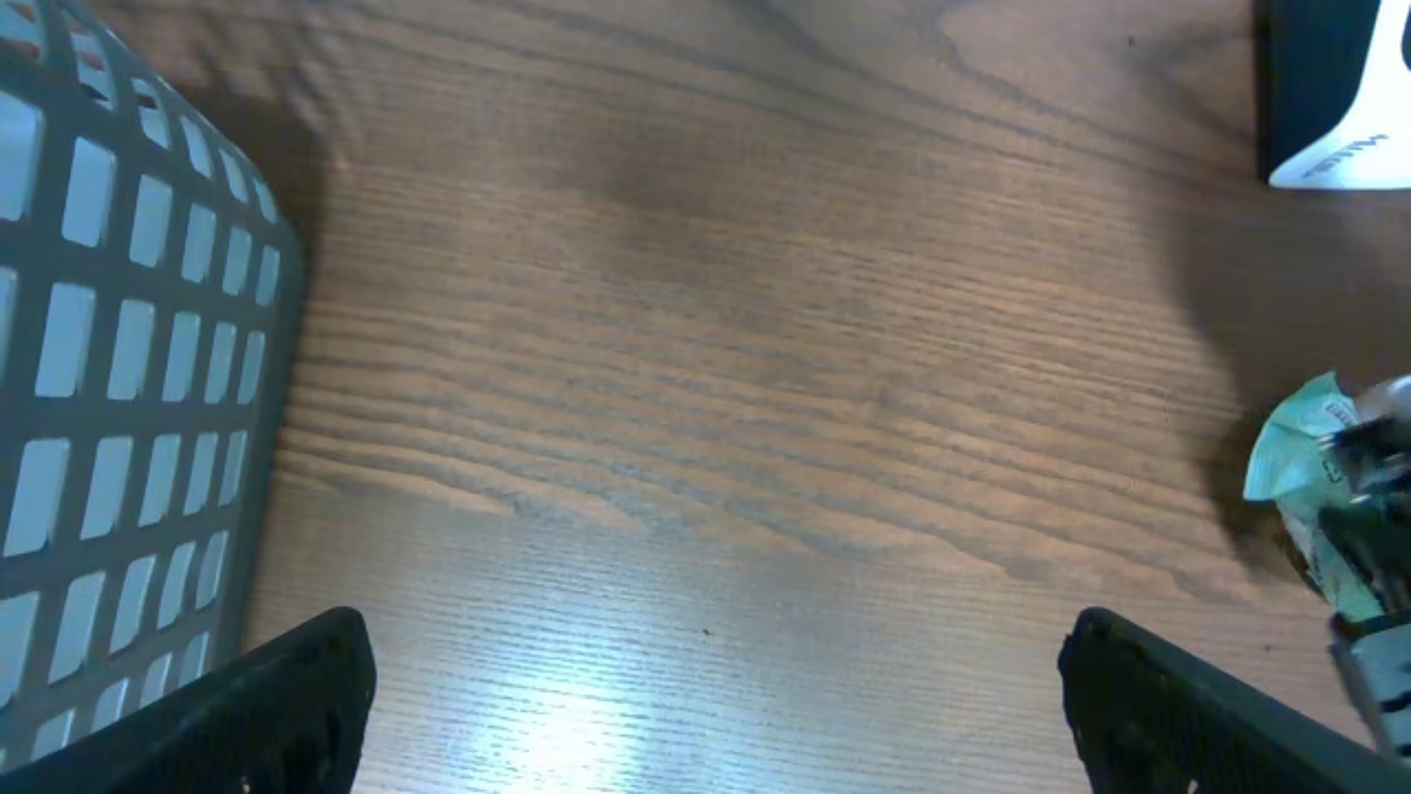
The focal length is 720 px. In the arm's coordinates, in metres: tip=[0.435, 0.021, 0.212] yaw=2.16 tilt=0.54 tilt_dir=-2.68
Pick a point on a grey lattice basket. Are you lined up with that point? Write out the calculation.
Grey lattice basket: pixel (148, 250)
Spot straight below the gripper: (668, 516)
Gap right in the image ≈ -0.141 m
Gap up in the image ≈ 0.079 m
Image right, in the arm's axes = (cos(yaw), sin(yaw)) = (cos(2.16), sin(2.16)) = (-0.556, 0.831)
Image up, in the arm's axes = (-sin(yaw), cos(yaw)) = (-0.831, -0.556)
Move = gap right * image right + gap up * image up = -0.141 * (-0.556, 0.831) + 0.079 * (-0.831, -0.556) = (0.013, -0.161) m
Goal = tip + move = (0.435, 0.021) + (0.013, -0.161) = (0.448, -0.140) m
Length of the move = sqrt(0.013^2 + (-0.161)^2) = 0.162 m
Lined up (within 0.02 m)? 0.162 >= 0.02, so no
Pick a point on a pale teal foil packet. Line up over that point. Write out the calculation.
Pale teal foil packet: pixel (1295, 481)
Spot straight below the gripper: (668, 516)
Gap right in the image ≈ 0.265 m
Gap up in the image ≈ 0.017 m
Image right, in the arm's axes = (cos(yaw), sin(yaw)) = (cos(2.16), sin(2.16)) = (-0.556, 0.831)
Image up, in the arm's axes = (-sin(yaw), cos(yaw)) = (-0.831, -0.556)
Move = gap right * image right + gap up * image up = 0.265 * (-0.556, 0.831) + 0.017 * (-0.831, -0.556) = (-0.161, 0.211) m
Goal = tip + move = (0.435, 0.021) + (-0.161, 0.211) = (0.274, 0.232) m
Length of the move = sqrt((-0.161)^2 + 0.211^2) = 0.265 m
Lined up before moving (within 0.02 m)? 0.265 >= 0.02, so no
